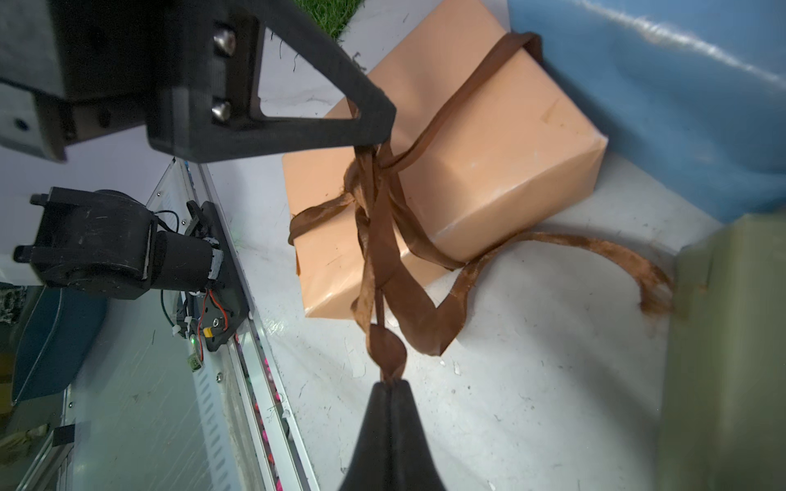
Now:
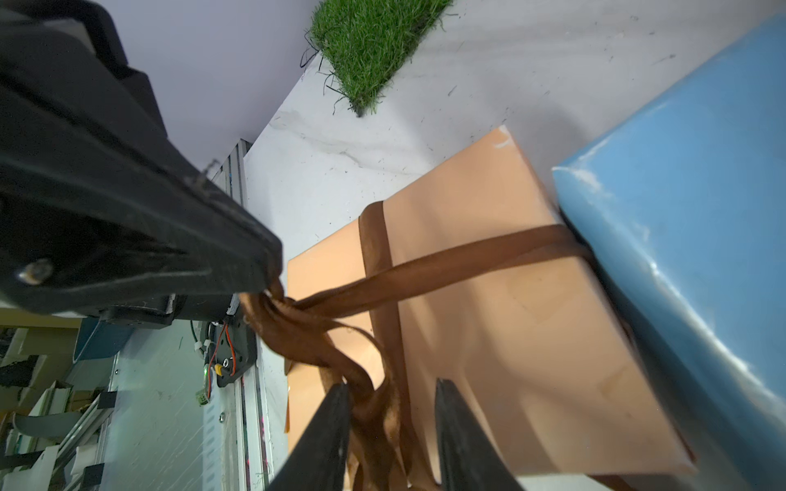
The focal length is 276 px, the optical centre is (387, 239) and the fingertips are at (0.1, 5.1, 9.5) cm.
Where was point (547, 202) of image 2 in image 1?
[498, 23]
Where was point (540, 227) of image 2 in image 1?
[498, 41]
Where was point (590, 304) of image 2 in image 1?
[531, 73]
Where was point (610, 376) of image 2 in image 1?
[549, 108]
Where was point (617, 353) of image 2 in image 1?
[552, 92]
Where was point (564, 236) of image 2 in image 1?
[514, 39]
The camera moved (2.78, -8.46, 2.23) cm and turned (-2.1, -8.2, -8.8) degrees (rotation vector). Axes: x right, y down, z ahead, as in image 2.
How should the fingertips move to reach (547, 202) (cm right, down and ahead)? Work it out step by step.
Match in image 1: (498, 23)
Lens distortion: small, but non-square pixels can throw off triangulation
Estimated depth ≈ 11.1 cm
Right of the camera = (x − centre x) × depth ÷ focal length = (547 − 387) × 11.1 ÷ 276 = 6.4 cm
Down from the camera = (y − centre y) × depth ÷ focal length = (202 − 239) × 11.1 ÷ 276 = -1.5 cm
Offset = (right, down, depth) − fingertips = (6.4, -1.5, 11.1) − (0.1, 5.1, 9.5) = (6.3, -6.6, 1.6) cm
Would closing now pinch that exact spot? no
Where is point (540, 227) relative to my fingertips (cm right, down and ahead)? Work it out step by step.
Match in image 1: (498, 41)
Lens distortion: small, but non-square pixels can throw off triangulation
Estimated depth ≈ 10.8 cm
Right of the camera = (x − centre x) × depth ÷ focal length = (540 − 387) × 10.8 ÷ 276 = 6.0 cm
Down from the camera = (y − centre y) × depth ÷ focal length = (227 − 239) × 10.8 ÷ 276 = -0.5 cm
Offset = (right, down, depth) − fingertips = (6.0, -0.5, 10.8) − (0.1, 5.1, 9.5) = (5.9, -5.6, 1.3) cm
Would closing now pinch that exact spot? no
